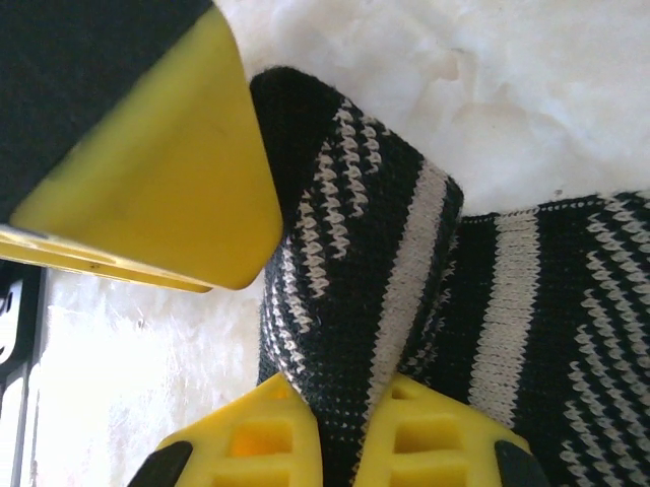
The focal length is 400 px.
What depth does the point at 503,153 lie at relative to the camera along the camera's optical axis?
118 millimetres

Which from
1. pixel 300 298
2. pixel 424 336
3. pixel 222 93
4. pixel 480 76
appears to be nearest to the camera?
pixel 222 93

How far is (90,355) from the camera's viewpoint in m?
0.205

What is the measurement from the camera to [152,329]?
18.3 centimetres

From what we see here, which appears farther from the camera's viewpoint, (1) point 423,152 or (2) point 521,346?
(1) point 423,152

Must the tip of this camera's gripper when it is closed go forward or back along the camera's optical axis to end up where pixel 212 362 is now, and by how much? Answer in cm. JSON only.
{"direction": "forward", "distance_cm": 6.2}

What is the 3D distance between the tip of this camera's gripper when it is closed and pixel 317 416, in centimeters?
2.3

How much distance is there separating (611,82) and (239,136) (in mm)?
108

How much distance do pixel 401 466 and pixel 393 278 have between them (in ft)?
0.113

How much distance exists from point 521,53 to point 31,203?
0.454 feet

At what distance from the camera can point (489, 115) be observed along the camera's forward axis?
0.125 meters

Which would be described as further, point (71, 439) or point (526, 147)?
point (71, 439)

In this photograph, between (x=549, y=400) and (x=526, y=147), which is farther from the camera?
(x=526, y=147)

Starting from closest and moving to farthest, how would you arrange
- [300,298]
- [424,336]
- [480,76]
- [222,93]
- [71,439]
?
1. [222,93]
2. [300,298]
3. [424,336]
4. [480,76]
5. [71,439]

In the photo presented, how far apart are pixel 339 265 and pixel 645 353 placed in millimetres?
63

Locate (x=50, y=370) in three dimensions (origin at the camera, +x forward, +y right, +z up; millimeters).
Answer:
(223, -155, -69)

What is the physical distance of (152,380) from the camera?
0.171 meters

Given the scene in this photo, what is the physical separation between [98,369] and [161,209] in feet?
0.611

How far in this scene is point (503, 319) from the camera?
94 millimetres

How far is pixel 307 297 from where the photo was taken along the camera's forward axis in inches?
3.03

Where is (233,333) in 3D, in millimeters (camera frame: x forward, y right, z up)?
(154, -36, -33)

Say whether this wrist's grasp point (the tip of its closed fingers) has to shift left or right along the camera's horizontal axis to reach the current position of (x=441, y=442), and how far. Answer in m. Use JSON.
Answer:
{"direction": "right", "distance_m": 0.019}

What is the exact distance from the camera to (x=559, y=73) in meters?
0.117

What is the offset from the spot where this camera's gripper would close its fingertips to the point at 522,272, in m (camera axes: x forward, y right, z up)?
(0.002, 0.047, 0.029)

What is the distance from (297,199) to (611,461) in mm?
79

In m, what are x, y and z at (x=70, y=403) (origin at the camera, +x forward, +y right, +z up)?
(0.200, -0.129, -0.079)

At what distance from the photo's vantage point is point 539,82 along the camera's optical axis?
4.69 inches
